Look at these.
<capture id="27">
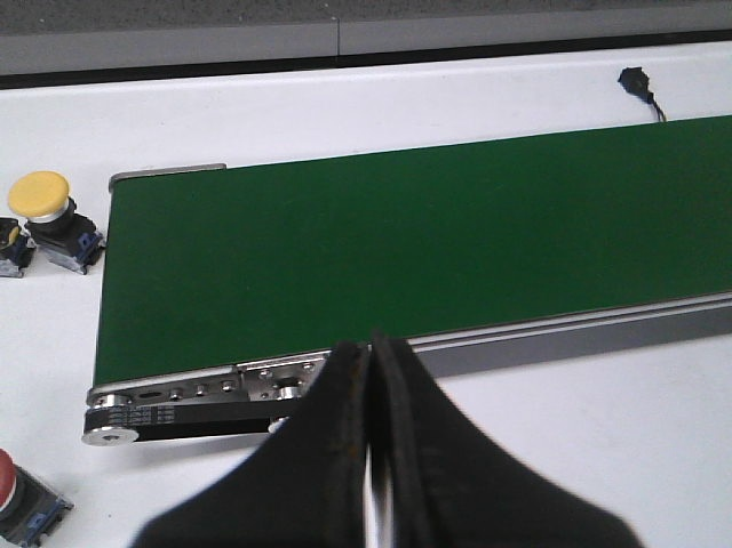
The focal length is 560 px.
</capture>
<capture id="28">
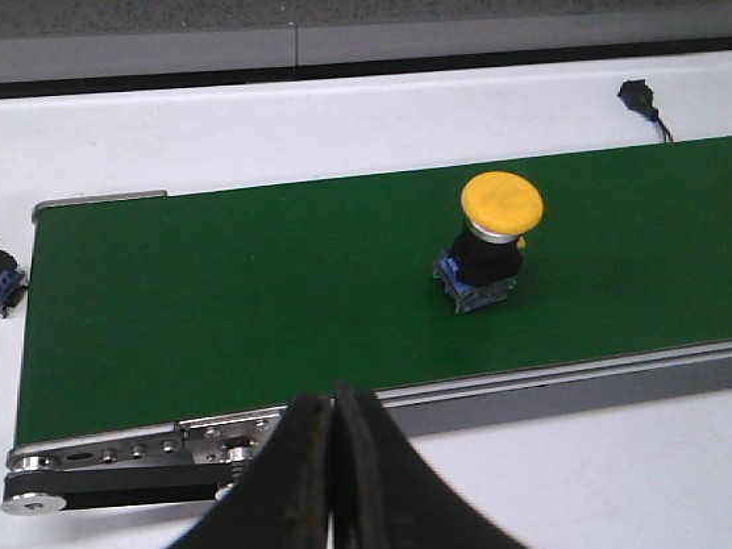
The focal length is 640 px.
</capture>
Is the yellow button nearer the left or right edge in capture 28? right
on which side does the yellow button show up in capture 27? left
